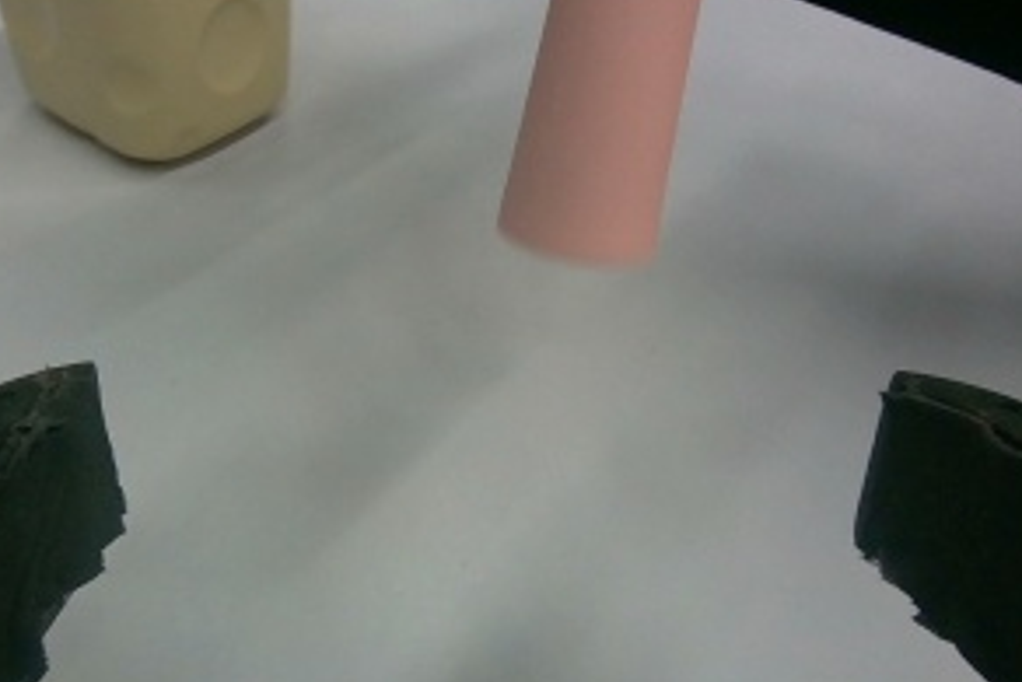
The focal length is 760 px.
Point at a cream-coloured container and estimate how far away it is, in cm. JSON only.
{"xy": [145, 43], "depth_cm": 24.0}
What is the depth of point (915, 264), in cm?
30.4
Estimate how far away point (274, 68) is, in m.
0.29
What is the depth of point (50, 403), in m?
0.08
